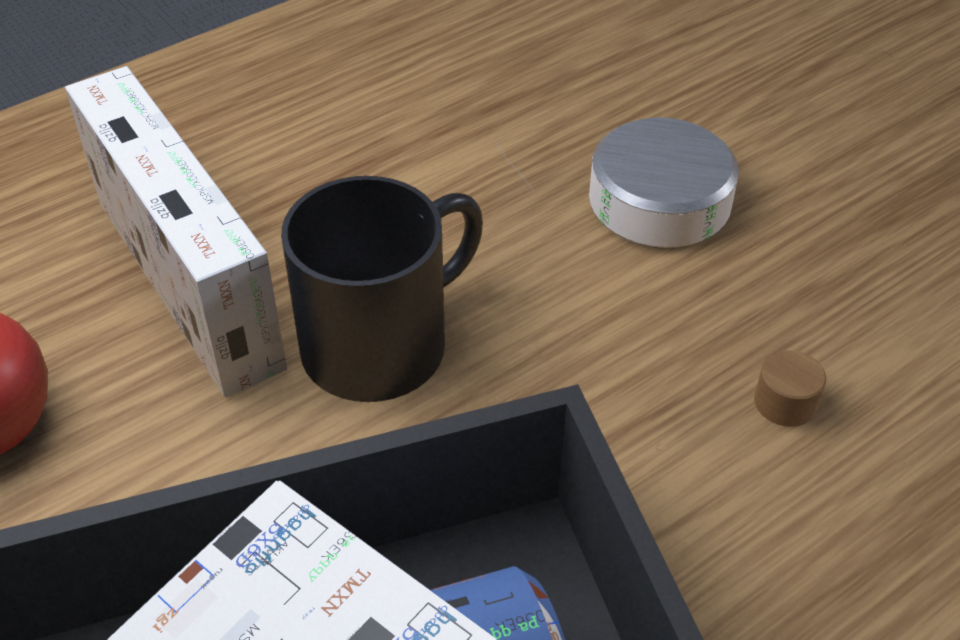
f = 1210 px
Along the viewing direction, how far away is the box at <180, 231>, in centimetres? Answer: Estimated at 58.5 centimeters.
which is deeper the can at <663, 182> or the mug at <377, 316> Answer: It would be the can.
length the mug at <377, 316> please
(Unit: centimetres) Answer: I'd put the mug at <377, 316> at 11.5 centimeters.
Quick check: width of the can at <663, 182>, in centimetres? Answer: Roughly 8.3 centimeters.
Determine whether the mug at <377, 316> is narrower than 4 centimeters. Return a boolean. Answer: False
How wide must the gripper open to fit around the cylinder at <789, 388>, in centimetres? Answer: Looks like 3.2 centimeters.
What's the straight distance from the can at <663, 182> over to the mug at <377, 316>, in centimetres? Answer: Just about 20.4 centimeters.
